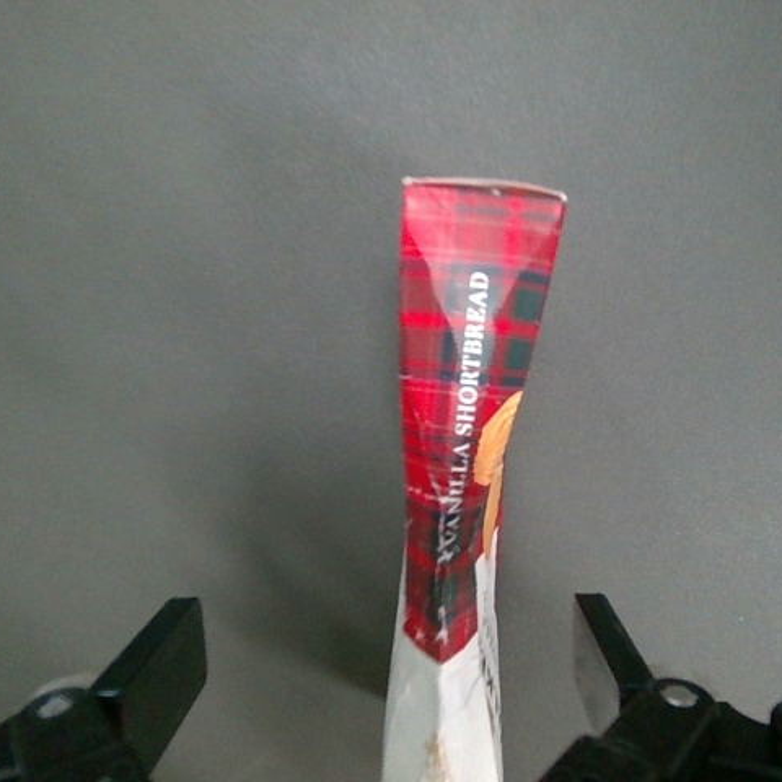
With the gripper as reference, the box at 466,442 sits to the right.
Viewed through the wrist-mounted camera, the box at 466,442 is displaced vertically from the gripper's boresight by 4 cm up.
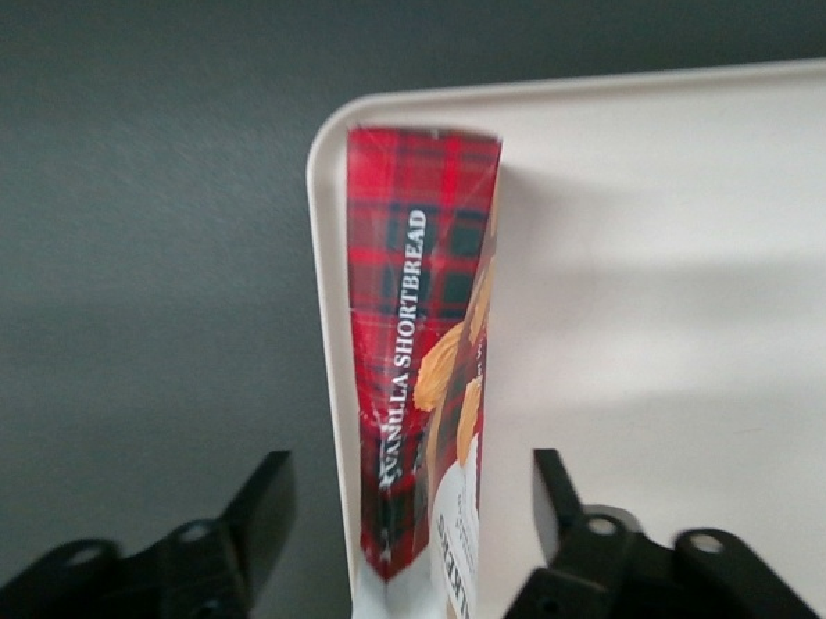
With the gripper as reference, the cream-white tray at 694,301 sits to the right.
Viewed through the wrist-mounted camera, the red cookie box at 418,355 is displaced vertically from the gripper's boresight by 4 cm up.
